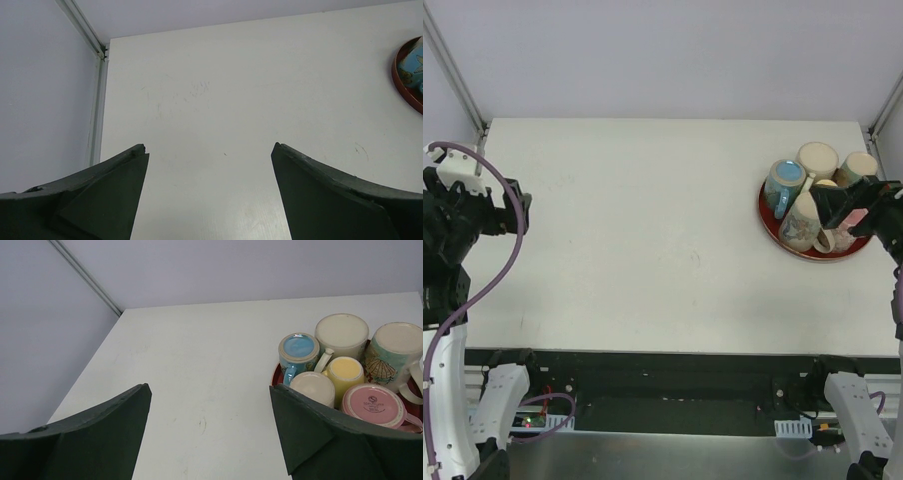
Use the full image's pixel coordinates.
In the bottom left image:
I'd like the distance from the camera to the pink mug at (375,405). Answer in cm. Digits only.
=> 35.1
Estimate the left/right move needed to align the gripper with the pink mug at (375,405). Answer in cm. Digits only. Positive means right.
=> 27.1
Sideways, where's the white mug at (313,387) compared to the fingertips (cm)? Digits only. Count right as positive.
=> 17.9
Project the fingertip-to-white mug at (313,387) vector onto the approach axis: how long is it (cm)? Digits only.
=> 12.4
